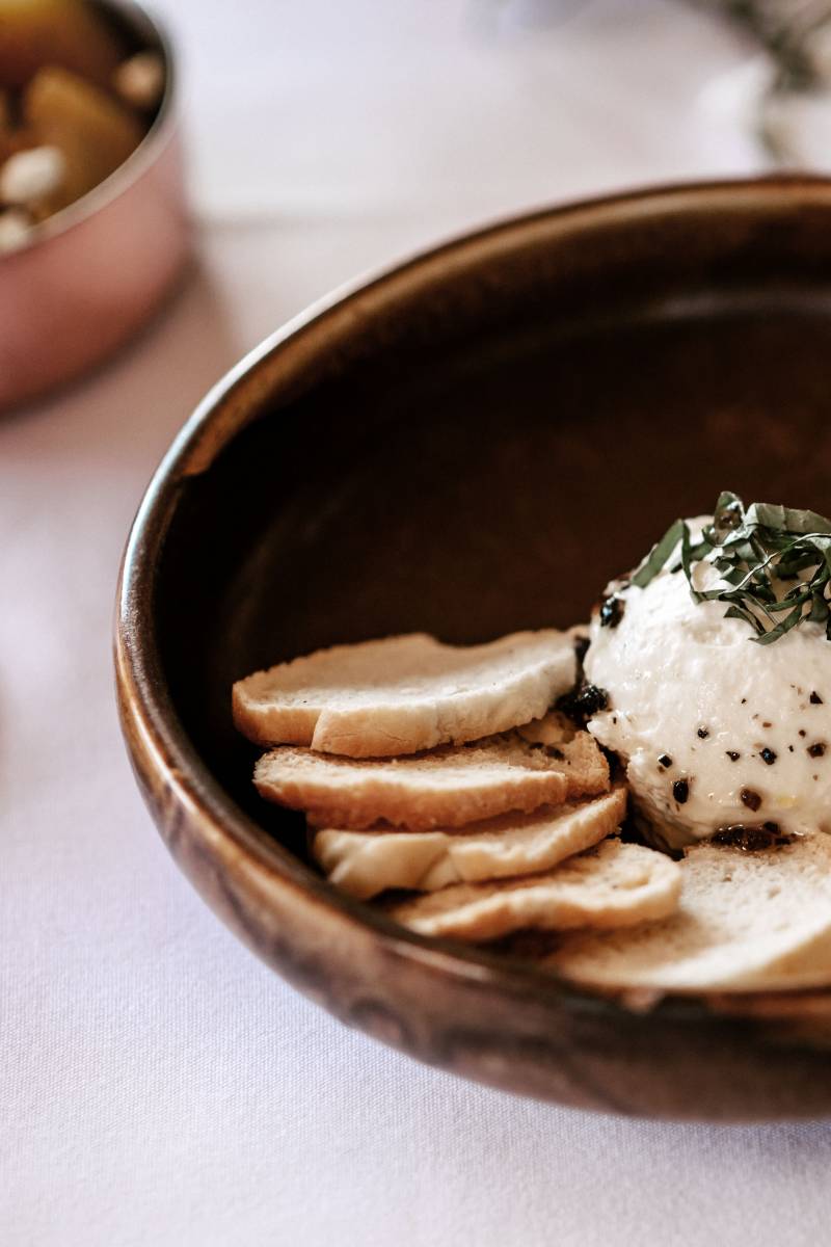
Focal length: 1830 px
which one is more distant the spot at pixel <8, 781> or the spot at pixel <113, 1071> The spot at pixel <8, 781>.
depth of the sliced bread near <424, 785> 301 mm.
Answer this for the image: the stack of bread slices near <454, 787> closer to the camera than the spot at pixel <552, 1002>? (Y/N) N.
Where along the depth axis is the spot at pixel <341, 860>, counting from the camera? 292 mm.
How much is the distance from the stack of bread slices near <454, 787> to the spot at pixel <8, 781>? 107 mm.
